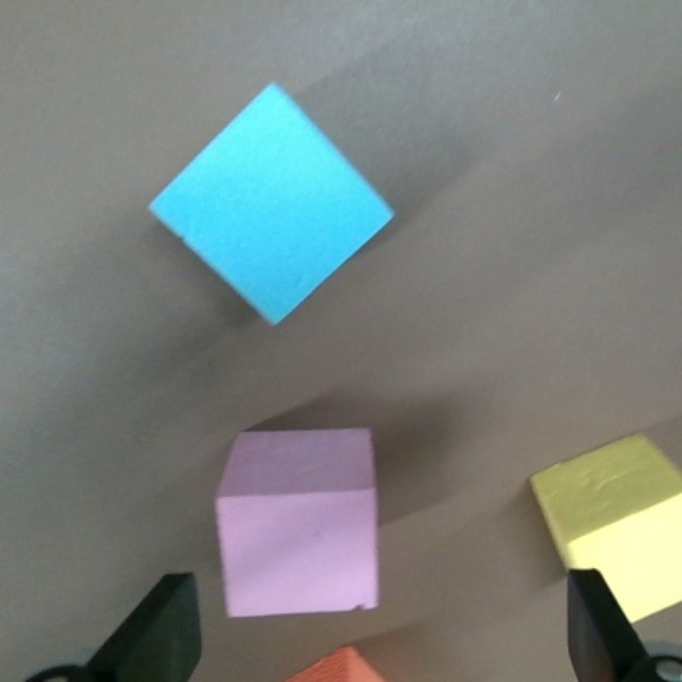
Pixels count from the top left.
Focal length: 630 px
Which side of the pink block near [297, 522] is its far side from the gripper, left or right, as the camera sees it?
left
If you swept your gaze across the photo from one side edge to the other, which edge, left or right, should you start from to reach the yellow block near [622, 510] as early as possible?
right
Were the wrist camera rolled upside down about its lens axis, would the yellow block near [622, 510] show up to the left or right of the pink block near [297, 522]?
left
